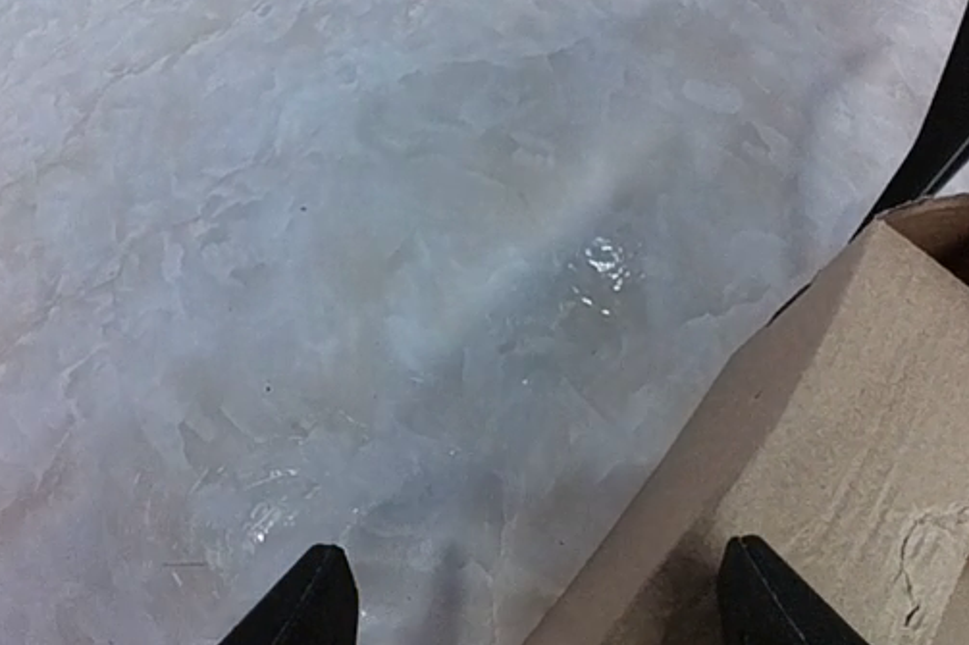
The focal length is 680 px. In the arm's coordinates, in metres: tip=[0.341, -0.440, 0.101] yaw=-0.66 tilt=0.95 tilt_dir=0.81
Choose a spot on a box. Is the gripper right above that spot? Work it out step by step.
Box: at (846, 439)
Going straight down, the gripper lands at: (489, 572)
Offset right in the image ≈ 0.054 m
Offset up in the image ≈ 0.019 m
Image right, in the arm's axes = (cos(yaw), sin(yaw)) = (cos(-0.66), sin(-0.66)) = (0.790, -0.613)
Image up, in the arm's axes = (-sin(yaw), cos(yaw)) = (0.613, 0.790)
Move = offset right × image right + offset up × image up = 0.054 × (0.790, -0.613) + 0.019 × (0.613, 0.790) = (0.054, -0.018) m
New position = tip + move = (0.341, -0.440) + (0.054, -0.018) = (0.395, -0.458) m
Distance to move = √(0.054² + (-0.018)²) = 0.057 m
Lined up (within 0.02 m)? 0.057 ≥ 0.02, so no
